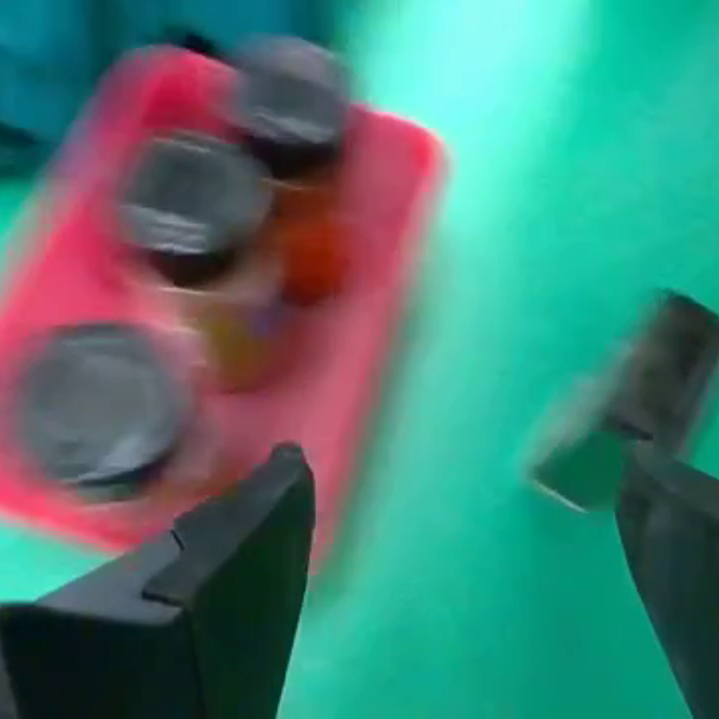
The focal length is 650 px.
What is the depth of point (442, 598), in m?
0.25
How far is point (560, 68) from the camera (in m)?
0.38
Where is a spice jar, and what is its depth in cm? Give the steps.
Position in the image: (110, 428)
Opposite edges: (49, 480), (177, 375)
Span in pixels = √((177 - 49)² + (480 - 375)²) = 166 px
Physical span ≈ 3.8 cm
Depth = focal length · physical span / span in pixels = 650 · 3.8 / 166 = 14.9 cm
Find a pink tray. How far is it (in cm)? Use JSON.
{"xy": [66, 288], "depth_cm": 24.0}
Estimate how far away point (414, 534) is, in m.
0.26
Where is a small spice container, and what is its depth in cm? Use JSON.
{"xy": [200, 196], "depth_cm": 18.4}
